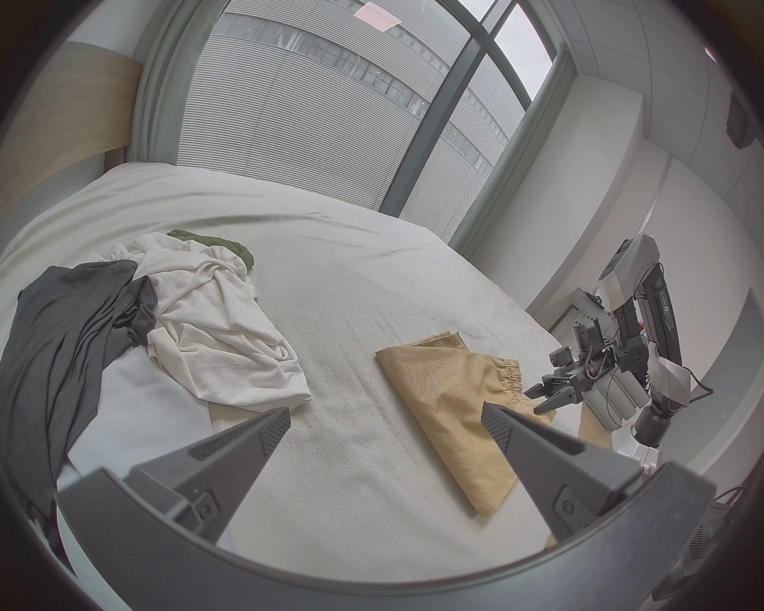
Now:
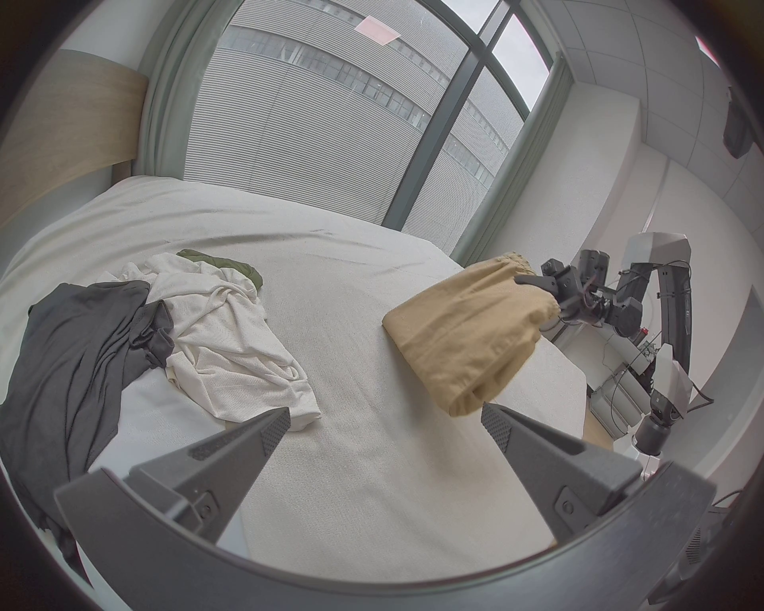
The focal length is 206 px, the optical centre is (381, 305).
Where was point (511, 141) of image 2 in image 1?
[511, 131]
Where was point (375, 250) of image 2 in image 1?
[371, 234]
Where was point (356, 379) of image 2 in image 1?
[350, 361]
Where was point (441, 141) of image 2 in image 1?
[439, 128]
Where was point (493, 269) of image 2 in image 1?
moved
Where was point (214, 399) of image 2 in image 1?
[196, 378]
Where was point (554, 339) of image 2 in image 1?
[552, 328]
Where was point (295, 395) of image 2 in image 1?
[284, 376]
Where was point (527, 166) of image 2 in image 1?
[527, 155]
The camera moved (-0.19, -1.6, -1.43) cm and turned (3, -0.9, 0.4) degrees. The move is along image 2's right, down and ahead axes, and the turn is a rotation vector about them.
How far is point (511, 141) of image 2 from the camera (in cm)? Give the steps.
Match in image 1: (511, 131)
Lens distortion: too large to triangulate
Estimated depth ≈ 135.1 cm
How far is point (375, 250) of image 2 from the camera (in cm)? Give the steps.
Match in image 1: (371, 234)
Lens distortion: small
With the camera's turn undone = (371, 234) rotated by (-3, 0.9, -0.4) degrees = (374, 246)
Parallax in y = 246 - 250 = -4 px, too small to triangulate
Estimated depth ≈ 78.0 cm
